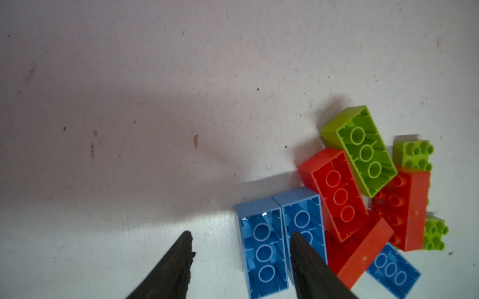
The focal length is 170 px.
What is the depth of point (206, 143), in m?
0.129
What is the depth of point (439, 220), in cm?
17.6
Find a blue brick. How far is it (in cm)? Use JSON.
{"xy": [300, 201], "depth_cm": 12.4}
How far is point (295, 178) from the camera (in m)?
0.148
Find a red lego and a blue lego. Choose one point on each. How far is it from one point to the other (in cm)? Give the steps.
Red lego: at (326, 175), depth ≈ 12.8 cm
Blue lego: at (391, 270), depth ≈ 15.3 cm
Offset in the image plane ≈ 11.2 cm
Depth offset = 15.3 - 12.8 = 2.5 cm
Total distance = √(offset in the image plane² + depth offset²) = √(11.2² + 2.5²) = 11.5 cm
